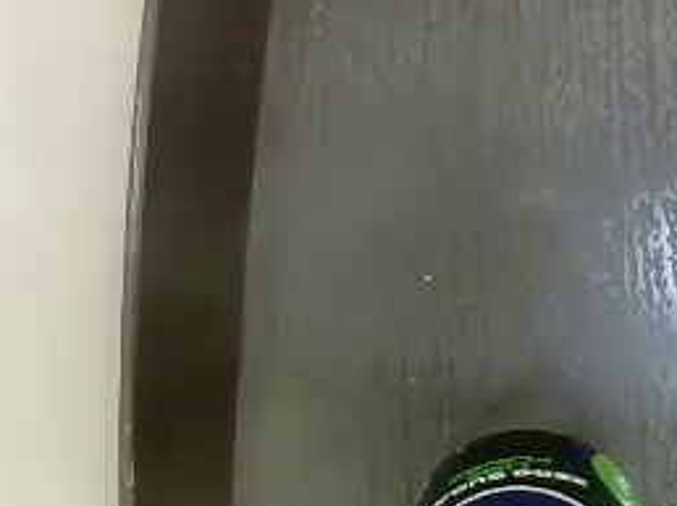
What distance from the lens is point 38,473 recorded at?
8.98 inches

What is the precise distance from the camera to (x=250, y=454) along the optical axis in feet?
0.711

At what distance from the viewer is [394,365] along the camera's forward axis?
20.7 centimetres

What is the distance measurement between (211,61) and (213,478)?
9.3cm

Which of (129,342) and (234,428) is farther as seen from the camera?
(234,428)

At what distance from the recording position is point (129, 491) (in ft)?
0.643

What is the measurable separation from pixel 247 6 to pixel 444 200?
5.9cm

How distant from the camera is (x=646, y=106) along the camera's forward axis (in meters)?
0.190

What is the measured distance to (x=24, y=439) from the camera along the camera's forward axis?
227 millimetres

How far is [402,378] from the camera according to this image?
207mm

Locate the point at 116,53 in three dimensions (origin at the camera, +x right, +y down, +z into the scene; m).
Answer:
(-0.050, -0.046, 0.209)

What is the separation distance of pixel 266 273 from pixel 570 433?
3.01 inches

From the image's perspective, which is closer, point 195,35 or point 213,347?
point 195,35

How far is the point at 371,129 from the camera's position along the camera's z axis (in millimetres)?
201

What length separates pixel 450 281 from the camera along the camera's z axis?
203 mm

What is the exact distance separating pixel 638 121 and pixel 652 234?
2.4 centimetres

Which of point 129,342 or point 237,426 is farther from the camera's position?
point 237,426

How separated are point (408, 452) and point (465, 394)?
19 mm

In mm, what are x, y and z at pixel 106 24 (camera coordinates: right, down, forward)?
(-53, -52, 208)

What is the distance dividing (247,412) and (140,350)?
0.115ft

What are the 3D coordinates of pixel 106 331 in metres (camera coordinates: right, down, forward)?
(-0.055, 0.017, 0.219)
